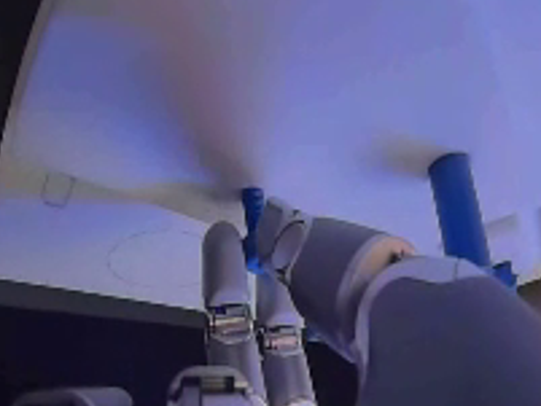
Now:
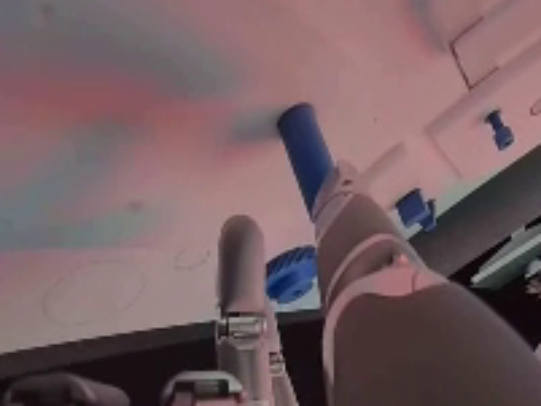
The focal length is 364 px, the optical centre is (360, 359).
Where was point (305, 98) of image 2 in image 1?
[467, 148]
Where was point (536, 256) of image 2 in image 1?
out of view
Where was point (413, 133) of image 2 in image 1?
[528, 209]
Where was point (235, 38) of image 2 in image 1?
[426, 58]
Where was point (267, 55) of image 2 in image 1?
[446, 88]
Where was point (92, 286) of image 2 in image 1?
[170, 253]
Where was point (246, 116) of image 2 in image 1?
[397, 141]
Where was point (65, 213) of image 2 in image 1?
[172, 168]
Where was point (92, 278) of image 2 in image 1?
[173, 245]
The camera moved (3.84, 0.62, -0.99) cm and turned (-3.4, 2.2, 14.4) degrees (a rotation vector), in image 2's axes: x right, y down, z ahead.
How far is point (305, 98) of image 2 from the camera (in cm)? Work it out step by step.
In image 1: (467, 148)
Lens distortion: too large to triangulate
Estimated depth ≈ 14.0 cm
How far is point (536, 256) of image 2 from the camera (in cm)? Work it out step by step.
In image 1: out of view, so can't triangulate
Estimated depth ≈ 198.7 cm
